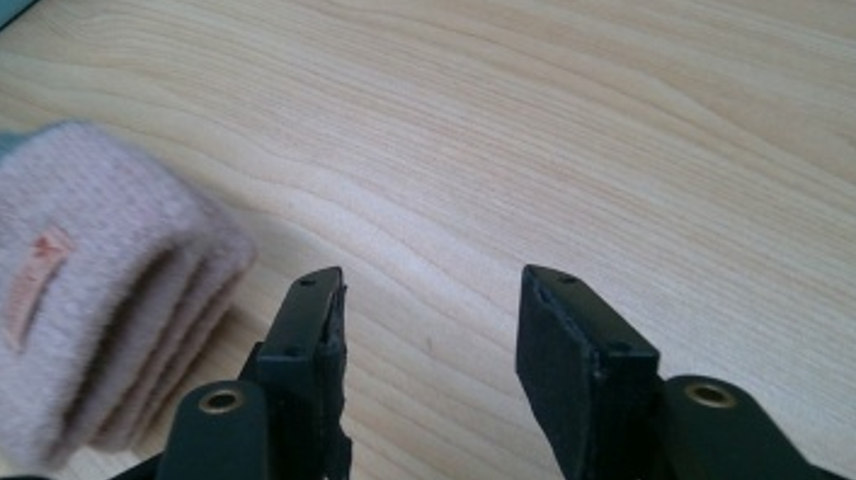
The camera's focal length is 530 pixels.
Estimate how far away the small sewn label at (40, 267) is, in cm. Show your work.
Real size ≈ 2.9 cm
Edge pixels: (7, 334), (60, 230)
Apparent size = √((60 - 7)² + (334 - 230)²) = 117 px
Distance = focal length · real size / apparent size = 530 · 2.9 / 117 = 13.1 cm
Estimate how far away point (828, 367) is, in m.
0.144
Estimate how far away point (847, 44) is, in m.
0.192
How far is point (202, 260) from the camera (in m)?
0.146
